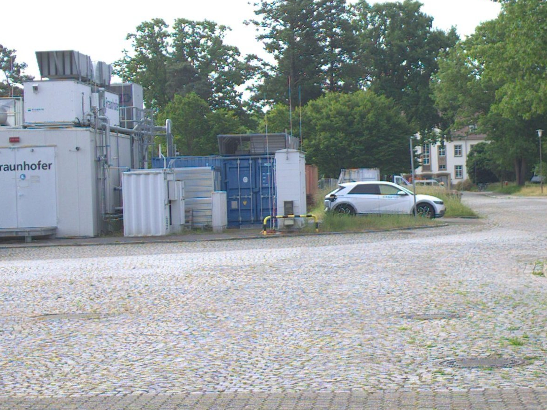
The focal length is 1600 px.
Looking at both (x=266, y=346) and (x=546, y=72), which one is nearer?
(x=266, y=346)

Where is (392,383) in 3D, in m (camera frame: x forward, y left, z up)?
(11.89, -0.89, -1.31)

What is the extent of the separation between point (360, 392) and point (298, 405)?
749mm

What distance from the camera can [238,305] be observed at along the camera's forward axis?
21144mm

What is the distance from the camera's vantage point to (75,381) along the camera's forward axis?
1261 cm

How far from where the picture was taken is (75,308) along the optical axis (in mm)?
21208

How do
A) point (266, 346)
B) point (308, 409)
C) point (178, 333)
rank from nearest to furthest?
point (308, 409) < point (266, 346) < point (178, 333)

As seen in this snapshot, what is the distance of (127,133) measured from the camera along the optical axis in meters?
55.2

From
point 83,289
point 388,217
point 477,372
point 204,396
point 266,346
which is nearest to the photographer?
point 204,396

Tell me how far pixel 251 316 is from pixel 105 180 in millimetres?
32025

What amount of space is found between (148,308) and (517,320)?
547 centimetres

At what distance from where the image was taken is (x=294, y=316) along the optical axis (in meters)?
19.2

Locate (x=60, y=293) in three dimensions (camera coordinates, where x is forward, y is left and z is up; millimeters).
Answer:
(23702, 3154, -1306)

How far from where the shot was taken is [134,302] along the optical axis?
72.1ft

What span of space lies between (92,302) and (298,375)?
9714 mm

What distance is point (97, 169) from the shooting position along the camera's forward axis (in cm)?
5093

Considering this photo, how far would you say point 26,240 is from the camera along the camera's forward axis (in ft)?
164

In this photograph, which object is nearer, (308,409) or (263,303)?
(308,409)

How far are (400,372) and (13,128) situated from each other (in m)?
39.8

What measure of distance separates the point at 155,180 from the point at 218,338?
3451cm

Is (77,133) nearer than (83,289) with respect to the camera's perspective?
No

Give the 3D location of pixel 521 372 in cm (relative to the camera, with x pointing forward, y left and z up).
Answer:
(1256, -194, -131)

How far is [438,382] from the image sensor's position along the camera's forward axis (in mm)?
11940
